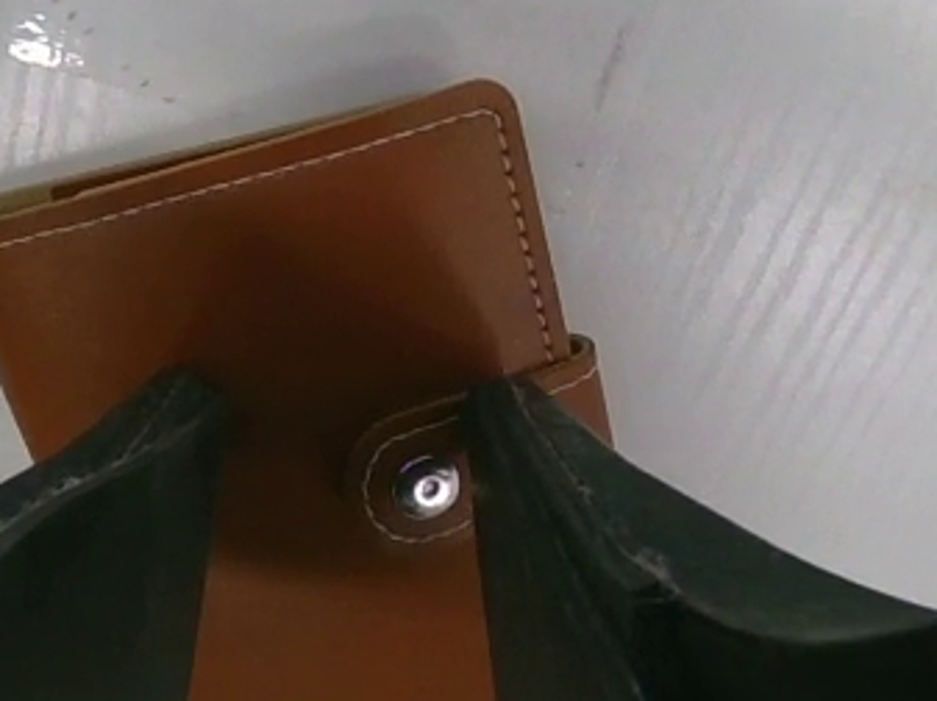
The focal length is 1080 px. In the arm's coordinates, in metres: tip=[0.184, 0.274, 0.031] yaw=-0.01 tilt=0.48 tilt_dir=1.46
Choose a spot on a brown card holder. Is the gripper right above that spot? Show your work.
Brown card holder: at (348, 271)
Going straight down, the gripper lands at: (353, 406)
Error right in the image ≈ -0.001 m
Error up in the image ≈ 0.019 m
Image right, in the arm's axes = (cos(yaw), sin(yaw)) = (cos(-0.01), sin(-0.01)) = (1.000, -0.010)
Image up, in the arm's axes = (-sin(yaw), cos(yaw)) = (0.010, 1.000)
Move = error right × image right + error up × image up = -0.001 × (1.000, -0.010) + 0.019 × (0.010, 1.000) = (-0.001, 0.019) m
New position = tip + move = (0.184, 0.274) + (-0.001, 0.019) = (0.183, 0.293) m
Length of the move = √((-0.001)² + 0.019²) = 0.019 m
Lined up (within 0.02 m)? 0.019 < 0.02, so yes
